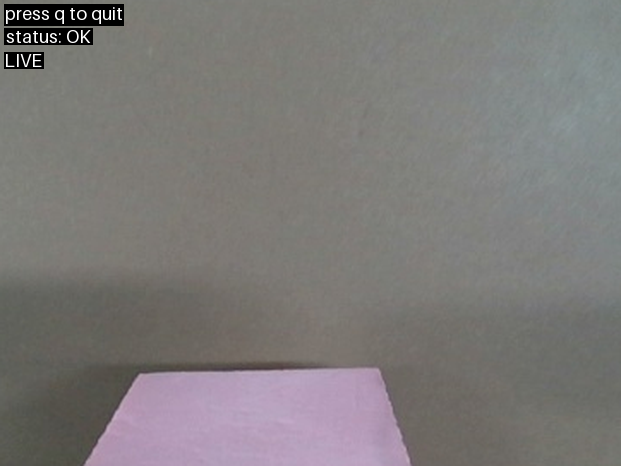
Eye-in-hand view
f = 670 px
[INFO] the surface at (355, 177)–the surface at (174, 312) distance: 6.8 centimeters
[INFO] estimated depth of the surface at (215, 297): 19.9 centimeters
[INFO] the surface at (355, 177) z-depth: 19.8 centimeters
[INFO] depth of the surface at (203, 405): 14.5 centimeters
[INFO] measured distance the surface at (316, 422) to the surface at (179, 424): 2.9 centimeters
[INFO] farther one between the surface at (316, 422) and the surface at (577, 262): the surface at (577, 262)
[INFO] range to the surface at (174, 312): 19.9 centimeters
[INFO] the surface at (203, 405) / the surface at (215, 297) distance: 5.7 centimeters
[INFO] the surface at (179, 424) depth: 13.5 centimeters
